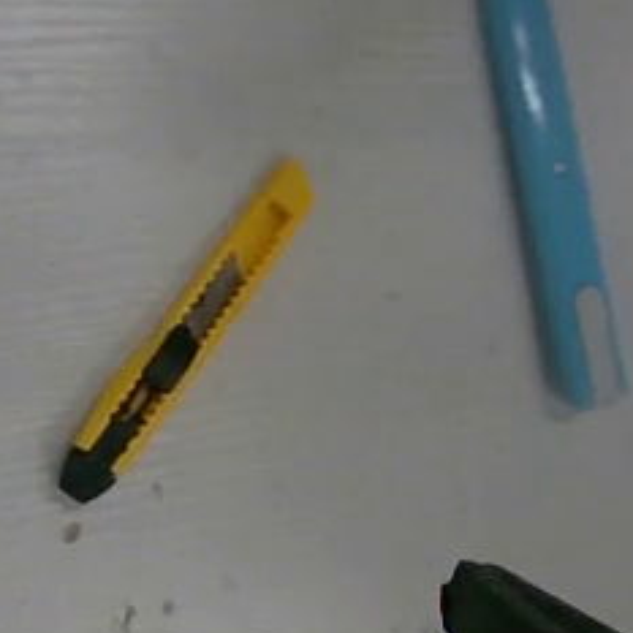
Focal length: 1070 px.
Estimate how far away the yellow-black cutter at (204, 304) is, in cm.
27.4
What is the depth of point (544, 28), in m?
0.284
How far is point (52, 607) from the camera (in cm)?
26.9
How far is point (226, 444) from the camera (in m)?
0.278
